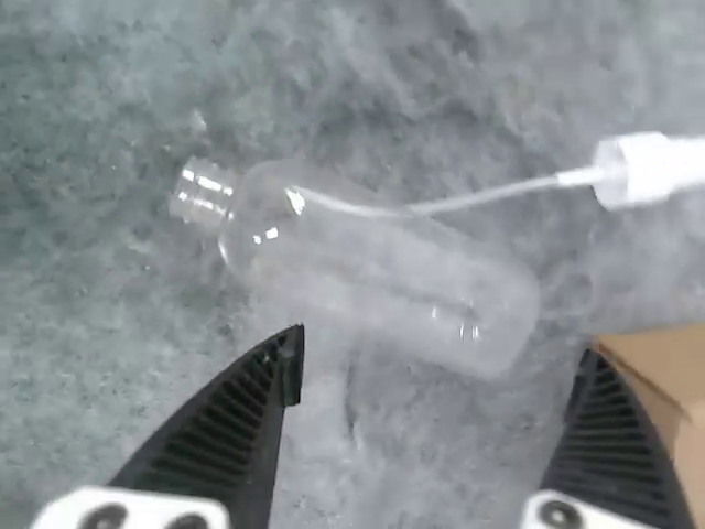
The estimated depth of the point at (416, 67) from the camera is 15.7 cm.
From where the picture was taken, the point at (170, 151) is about 15.6 cm away.
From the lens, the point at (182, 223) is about 16.2 cm away.
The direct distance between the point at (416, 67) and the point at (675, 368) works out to 13.5 cm.
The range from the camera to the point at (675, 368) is 17.2 cm.
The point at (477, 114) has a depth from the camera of 16.4 cm.
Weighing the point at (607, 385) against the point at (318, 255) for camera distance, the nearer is the point at (607, 385).
